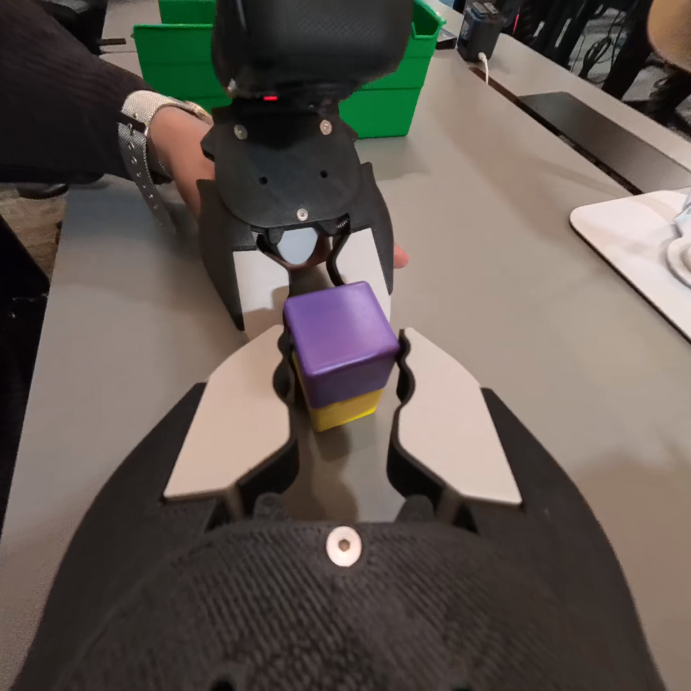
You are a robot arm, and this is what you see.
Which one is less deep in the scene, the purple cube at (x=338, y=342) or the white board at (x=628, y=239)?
Depth-wise, of the purple cube at (x=338, y=342) and the white board at (x=628, y=239), the nearer is the purple cube.

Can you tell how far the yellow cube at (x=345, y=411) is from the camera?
Measured from the camera, the yellow cube at (x=345, y=411) is 6.2 inches away.

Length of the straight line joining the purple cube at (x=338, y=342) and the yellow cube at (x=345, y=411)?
Between the purple cube at (x=338, y=342) and the yellow cube at (x=345, y=411), the distance is 2.1 inches.

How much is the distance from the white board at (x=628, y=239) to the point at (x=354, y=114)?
The distance of the white board at (x=628, y=239) from the point at (x=354, y=114) is about 12.4 inches.

